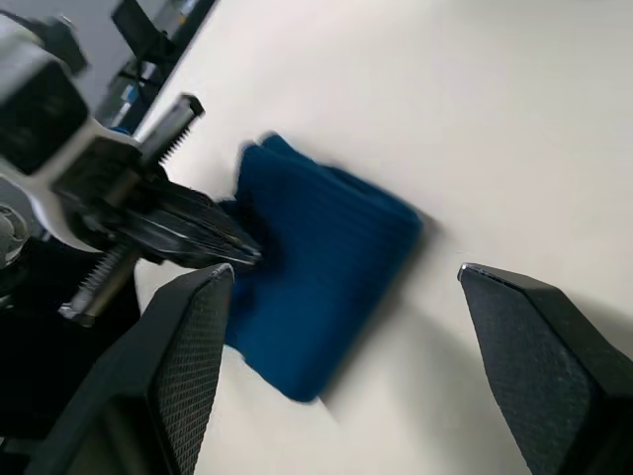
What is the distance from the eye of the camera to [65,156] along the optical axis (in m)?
0.17

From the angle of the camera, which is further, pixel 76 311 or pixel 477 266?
pixel 76 311

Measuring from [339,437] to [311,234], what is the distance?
0.07 meters

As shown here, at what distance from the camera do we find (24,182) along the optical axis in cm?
17.1

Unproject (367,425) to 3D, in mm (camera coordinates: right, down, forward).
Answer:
(18, 63, 130)

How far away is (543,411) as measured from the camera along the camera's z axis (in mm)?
68

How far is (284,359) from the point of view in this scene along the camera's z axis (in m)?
0.15

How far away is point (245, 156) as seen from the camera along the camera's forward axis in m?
0.17

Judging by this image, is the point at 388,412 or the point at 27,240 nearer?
the point at 388,412

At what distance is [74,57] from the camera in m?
0.16

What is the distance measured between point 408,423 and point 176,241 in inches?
4.24

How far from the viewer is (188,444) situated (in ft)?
0.23

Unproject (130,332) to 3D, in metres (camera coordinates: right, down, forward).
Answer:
(-0.031, 0.016, 0.065)

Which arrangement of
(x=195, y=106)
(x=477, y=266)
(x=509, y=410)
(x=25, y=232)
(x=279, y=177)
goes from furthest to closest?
1. (x=25, y=232)
2. (x=195, y=106)
3. (x=279, y=177)
4. (x=477, y=266)
5. (x=509, y=410)

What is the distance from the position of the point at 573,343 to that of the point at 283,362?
104 millimetres

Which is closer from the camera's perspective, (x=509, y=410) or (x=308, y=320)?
(x=509, y=410)

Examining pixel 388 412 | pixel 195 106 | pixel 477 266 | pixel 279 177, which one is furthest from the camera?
pixel 195 106

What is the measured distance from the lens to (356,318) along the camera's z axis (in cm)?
13.9

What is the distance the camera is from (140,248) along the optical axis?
7.54 inches

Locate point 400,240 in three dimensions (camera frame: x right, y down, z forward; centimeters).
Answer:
(3.0, 0.1, 13.5)

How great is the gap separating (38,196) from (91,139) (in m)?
0.04

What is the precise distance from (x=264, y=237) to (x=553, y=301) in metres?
0.12
